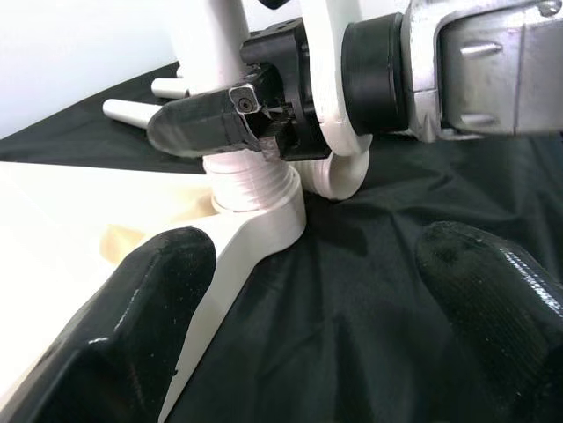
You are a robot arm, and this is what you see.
<question>i need the depth for the surface at (543, 243)
I need it in cm. A rough figure will do. Number only.</question>
<answer>21</answer>
<question>i need the depth for the surface at (462, 152)
I need it in cm. A rough figure will do. Number only.</question>
<answer>28</answer>
<question>i need the depth for the surface at (464, 200)
I need it in cm. A rough figure will do. Number only.</question>
<answer>24</answer>
<question>i need the depth for the surface at (354, 187)
I need it in cm. A rough figure will do. Number only.</question>
<answer>26</answer>
<question>i need the depth for the surface at (281, 187)
I need it in cm. A rough figure will do. Number only.</question>
<answer>22</answer>
<question>i need the depth for the surface at (326, 307)
I need it in cm. A rough figure will do. Number only.</question>
<answer>20</answer>
